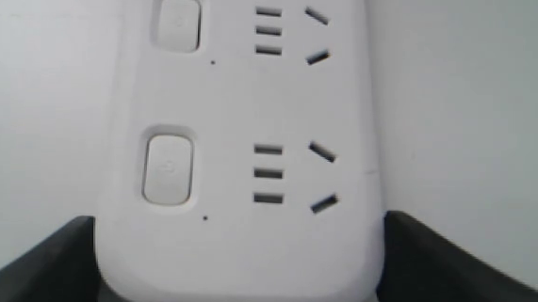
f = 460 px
In the wrist-mounted camera's picture, how far above or below the tool's aim does the power strip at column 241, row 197 appear?
Up 0.8 inches.
